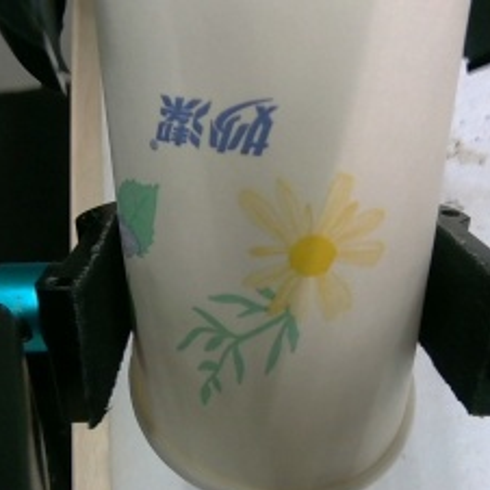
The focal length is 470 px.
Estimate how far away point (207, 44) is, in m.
0.06
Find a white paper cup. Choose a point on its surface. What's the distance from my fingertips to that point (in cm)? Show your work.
Where the fingertips would meet: at (266, 287), depth ~ 11.2 cm
White paper cup: at (278, 98), depth ~ 6.5 cm
Forward = object depth - fingertip depth = 6.5 - 11.2 = -4.7 cm
Right of the fingertips ~ -0.2 cm
Down from the fingertips ~ -2.9 cm
Straight-line distance = sqrt(forward**2 + right**2 + down**2) = sqrt((-4.7)**2 + (-0.2)**2 + (-2.9)**2) = 5.5 cm
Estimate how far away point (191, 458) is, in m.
0.09
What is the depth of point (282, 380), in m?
0.08
